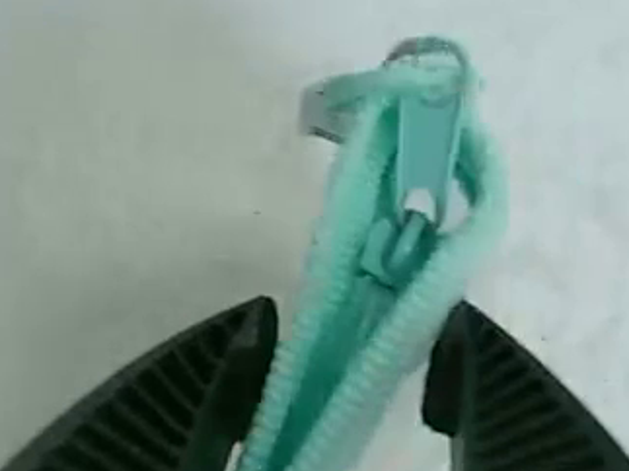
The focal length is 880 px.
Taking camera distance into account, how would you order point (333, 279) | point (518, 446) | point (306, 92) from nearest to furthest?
point (518, 446) < point (333, 279) < point (306, 92)

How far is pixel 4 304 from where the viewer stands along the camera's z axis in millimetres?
324

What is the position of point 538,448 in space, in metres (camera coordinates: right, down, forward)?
(0.026, 0.025, 0.104)

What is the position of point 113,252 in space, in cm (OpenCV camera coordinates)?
(-7.2, 0.6, 32.1)

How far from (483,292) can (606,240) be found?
46 millimetres

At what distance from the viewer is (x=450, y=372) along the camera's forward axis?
0.419ft

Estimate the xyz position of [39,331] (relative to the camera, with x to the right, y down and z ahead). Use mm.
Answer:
(-98, 34, 321)

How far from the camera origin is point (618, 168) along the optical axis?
301 millimetres

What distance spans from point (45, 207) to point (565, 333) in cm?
19.1

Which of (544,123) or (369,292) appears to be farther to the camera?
(544,123)

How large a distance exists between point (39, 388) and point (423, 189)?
0.726 feet

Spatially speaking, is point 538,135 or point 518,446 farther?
point 538,135

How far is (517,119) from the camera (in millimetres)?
306

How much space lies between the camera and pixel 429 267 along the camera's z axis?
5.48 inches

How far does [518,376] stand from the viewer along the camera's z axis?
12.0cm

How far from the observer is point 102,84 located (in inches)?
12.84

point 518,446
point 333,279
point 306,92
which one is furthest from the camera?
point 306,92

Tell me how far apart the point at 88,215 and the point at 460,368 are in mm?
224

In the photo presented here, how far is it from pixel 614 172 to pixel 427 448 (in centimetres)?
11.5

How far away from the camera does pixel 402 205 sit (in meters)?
0.141

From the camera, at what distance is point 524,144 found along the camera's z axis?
305 mm

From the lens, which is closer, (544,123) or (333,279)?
(333,279)

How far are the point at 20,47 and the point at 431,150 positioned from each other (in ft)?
0.779
